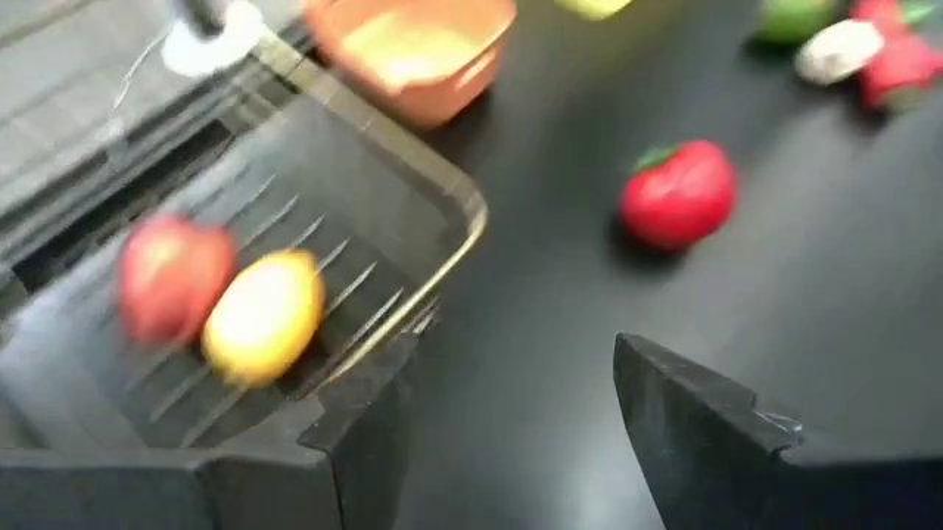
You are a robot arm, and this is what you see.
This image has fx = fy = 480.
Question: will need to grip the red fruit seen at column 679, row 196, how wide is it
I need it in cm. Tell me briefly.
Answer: My estimate is 7.4 centimeters.

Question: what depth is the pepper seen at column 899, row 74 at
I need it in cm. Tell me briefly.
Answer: Depth: 37.4 centimeters.

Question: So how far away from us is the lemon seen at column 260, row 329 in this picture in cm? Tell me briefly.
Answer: Somewhere near 26.3 centimeters.

